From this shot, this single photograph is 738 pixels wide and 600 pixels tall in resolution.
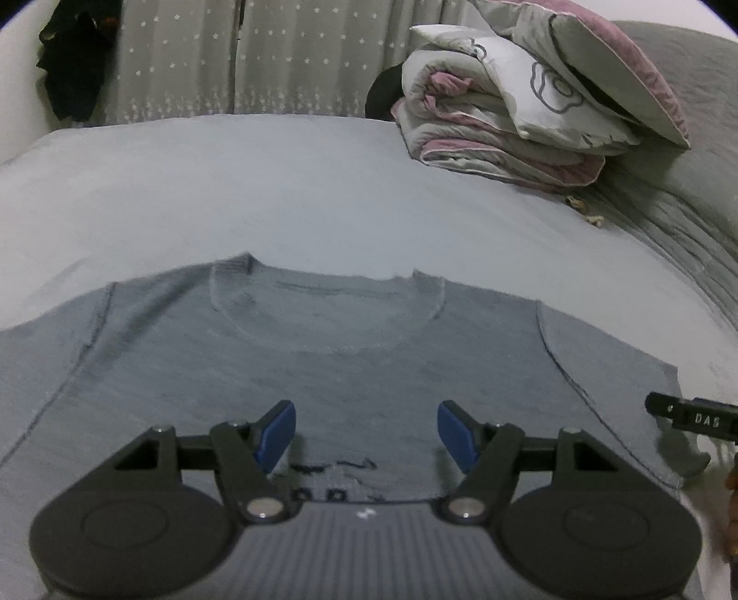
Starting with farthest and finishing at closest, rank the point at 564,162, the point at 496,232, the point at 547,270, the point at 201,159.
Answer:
the point at 564,162, the point at 201,159, the point at 496,232, the point at 547,270

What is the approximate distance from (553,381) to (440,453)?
10.7cm

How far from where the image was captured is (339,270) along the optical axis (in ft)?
0.950

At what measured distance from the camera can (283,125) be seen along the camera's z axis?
823 millimetres

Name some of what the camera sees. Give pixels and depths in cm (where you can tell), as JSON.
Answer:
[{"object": "hanging dark garment", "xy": [73, 60]}, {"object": "round collar", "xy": [322, 323], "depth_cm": 23.3}, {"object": "starred curtain", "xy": [230, 60], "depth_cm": 145.7}, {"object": "grey knit short-sleeved sweater", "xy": [360, 378], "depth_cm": 20.0}]

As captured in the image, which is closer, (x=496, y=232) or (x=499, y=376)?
(x=499, y=376)

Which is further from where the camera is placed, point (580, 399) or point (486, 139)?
point (486, 139)

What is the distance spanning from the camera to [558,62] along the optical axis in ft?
1.446

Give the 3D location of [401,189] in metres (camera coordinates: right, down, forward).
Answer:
(0.054, -0.201, 0.488)

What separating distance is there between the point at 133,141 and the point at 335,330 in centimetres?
85.7

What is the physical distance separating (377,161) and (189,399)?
0.564 m

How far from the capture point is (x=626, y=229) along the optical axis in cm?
55.9

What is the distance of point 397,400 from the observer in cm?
19.0

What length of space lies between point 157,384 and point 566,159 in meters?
0.820

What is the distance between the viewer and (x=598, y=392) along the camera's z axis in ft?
0.711

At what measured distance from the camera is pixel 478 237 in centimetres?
38.9

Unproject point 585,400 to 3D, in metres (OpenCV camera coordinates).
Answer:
(0.158, 0.055, 0.209)

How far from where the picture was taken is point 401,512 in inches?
2.36
